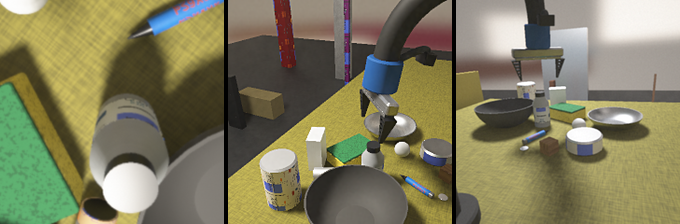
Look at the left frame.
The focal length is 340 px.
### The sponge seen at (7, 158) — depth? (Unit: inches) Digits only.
10.1

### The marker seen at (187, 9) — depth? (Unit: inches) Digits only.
9.7

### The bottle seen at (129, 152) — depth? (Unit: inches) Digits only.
7.7

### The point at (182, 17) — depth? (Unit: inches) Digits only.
9.8

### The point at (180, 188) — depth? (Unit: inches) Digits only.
11.7

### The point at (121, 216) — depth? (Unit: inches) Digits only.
12.5

